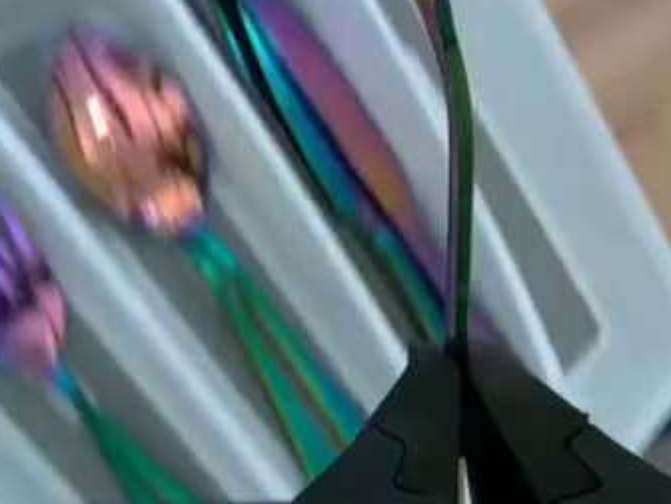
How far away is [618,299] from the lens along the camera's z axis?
287 millimetres

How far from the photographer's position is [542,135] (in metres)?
0.268

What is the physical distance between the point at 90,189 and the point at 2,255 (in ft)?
0.096

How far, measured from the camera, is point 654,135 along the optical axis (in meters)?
0.330

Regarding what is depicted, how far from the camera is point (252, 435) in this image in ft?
0.706

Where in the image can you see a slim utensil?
(458, 133)

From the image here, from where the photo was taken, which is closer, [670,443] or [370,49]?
[370,49]

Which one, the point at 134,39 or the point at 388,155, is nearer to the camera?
the point at 134,39

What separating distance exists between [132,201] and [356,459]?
0.156 m

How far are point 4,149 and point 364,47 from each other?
0.403 ft

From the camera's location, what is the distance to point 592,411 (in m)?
0.267

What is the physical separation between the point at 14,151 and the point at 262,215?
77mm

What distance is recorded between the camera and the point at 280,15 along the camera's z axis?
232 mm

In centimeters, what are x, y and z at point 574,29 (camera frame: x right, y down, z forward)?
(11.8, -11.0, 31.0)

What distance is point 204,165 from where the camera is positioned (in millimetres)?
214

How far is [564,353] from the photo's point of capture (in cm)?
28.3

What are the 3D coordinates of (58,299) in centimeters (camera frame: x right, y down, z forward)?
(-7.9, 1.4, 19.3)

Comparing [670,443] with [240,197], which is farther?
[670,443]
